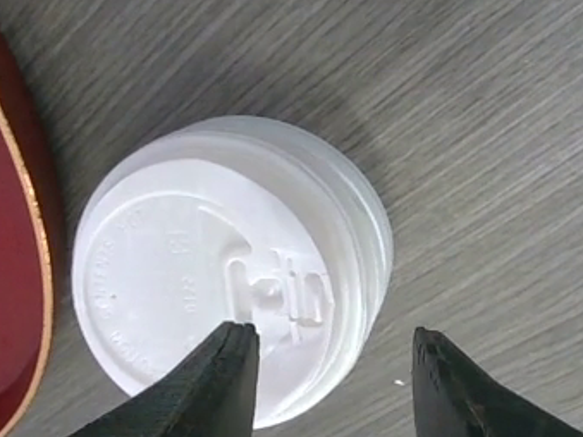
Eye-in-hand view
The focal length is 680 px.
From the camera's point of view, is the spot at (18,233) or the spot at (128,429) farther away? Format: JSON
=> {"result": "spot at (18,233)"}
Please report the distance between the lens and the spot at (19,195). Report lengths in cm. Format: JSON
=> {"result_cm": 23.8}
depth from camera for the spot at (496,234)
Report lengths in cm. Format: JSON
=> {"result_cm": 20.7}
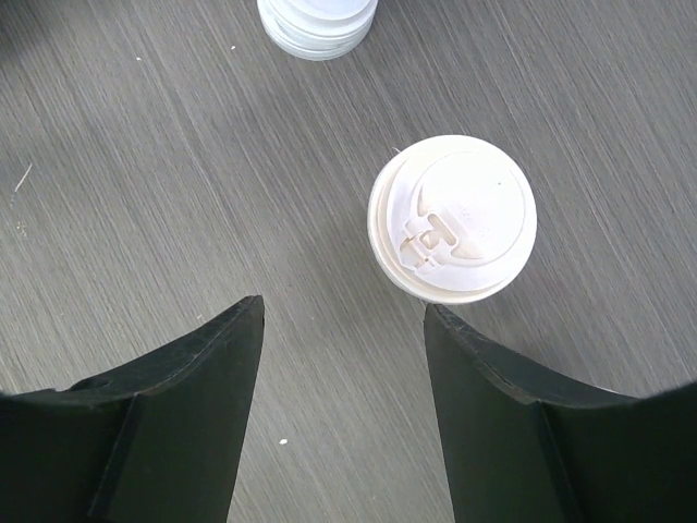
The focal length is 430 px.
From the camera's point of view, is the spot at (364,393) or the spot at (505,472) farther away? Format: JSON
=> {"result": "spot at (364,393)"}
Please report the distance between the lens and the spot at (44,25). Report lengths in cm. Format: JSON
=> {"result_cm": 32.3}
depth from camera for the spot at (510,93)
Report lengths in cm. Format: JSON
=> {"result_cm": 33.9}
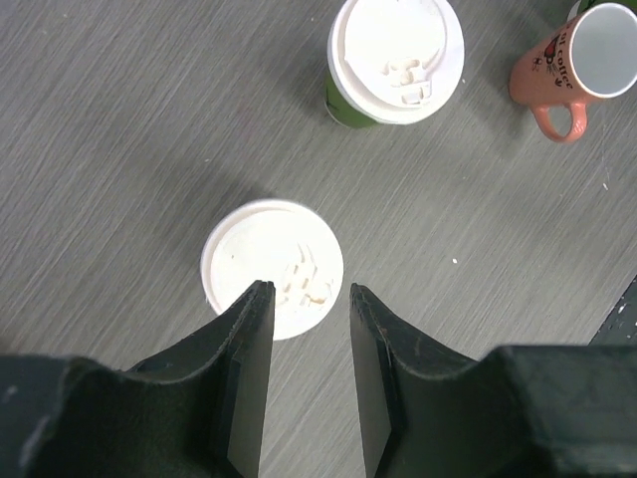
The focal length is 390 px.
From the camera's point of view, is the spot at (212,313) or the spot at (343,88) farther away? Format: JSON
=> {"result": "spot at (212,313)"}
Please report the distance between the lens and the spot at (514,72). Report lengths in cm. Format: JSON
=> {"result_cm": 36.8}
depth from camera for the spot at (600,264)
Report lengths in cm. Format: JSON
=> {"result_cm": 41.8}
